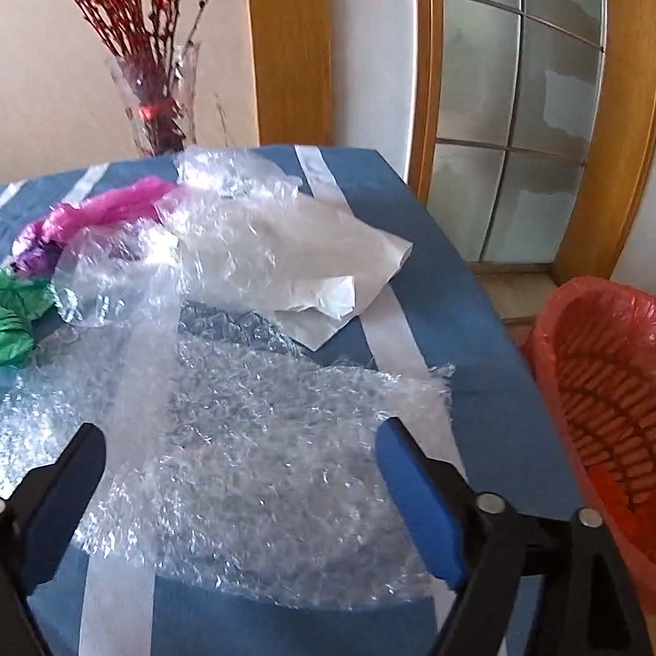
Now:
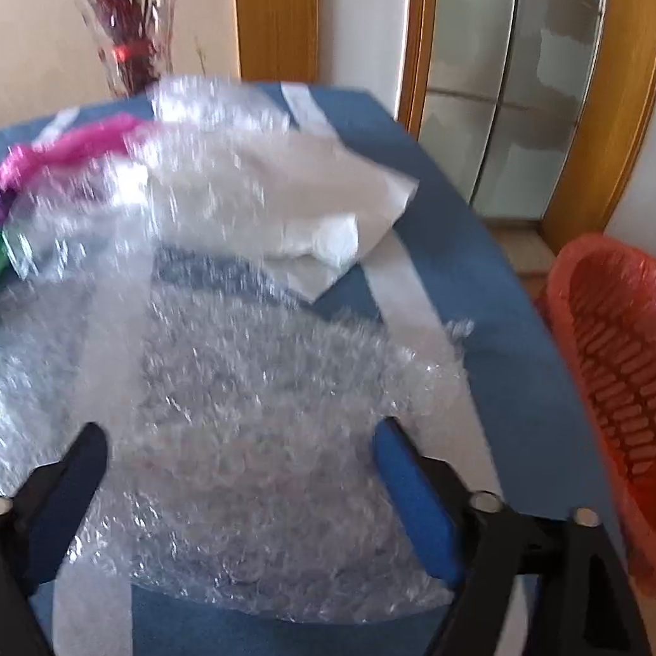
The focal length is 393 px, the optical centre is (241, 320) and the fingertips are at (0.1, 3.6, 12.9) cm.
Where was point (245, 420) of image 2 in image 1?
[255, 444]
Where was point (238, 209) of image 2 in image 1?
[253, 271]
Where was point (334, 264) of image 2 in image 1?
[335, 318]
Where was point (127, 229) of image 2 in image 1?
[159, 286]
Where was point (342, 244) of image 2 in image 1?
[341, 302]
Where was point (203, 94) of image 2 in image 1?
[223, 166]
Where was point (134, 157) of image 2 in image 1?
[165, 224]
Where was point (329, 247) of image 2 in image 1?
[330, 304]
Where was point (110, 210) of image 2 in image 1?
[144, 268]
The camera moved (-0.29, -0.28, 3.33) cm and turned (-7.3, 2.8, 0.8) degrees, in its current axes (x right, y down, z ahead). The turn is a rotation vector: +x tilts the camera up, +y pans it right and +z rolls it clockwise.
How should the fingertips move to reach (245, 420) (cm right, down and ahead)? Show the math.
Same point in image 1: (255, 444)
Lens distortion: too large to triangulate
Estimated depth ≈ 13.7 cm
Right of the camera = (x - centre x) × depth / focal length = (245 - 241) × 13.7 / 393 = 0.1 cm
Down from the camera = (y - centre y) × depth / focal length = (420 - 320) × 13.7 / 393 = 3.5 cm
From the fingertips = (right, down, depth) - fingertips = (0.1, 3.5, 13.7) - (0.1, 3.6, 12.9) = (0.0, -0.1, 0.8) cm
Would closing now pinch that exact spot? maybe
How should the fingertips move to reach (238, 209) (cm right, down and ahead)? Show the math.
Same point in image 1: (253, 271)
Lens distortion: too large to triangulate
Estimated depth ≈ 16.3 cm
Right of the camera = (x - centre x) × depth / focal length = (238 - 241) × 16.3 / 393 = -0.1 cm
Down from the camera = (y - centre y) × depth / focal length = (209 - 320) × 16.3 / 393 = -4.6 cm
From the fingertips = (right, down, depth) - fingertips = (-0.1, -4.6, 16.3) - (0.1, 3.6, 12.9) = (-0.2, -8.2, 3.4) cm
Would closing now pinch that exact spot? no
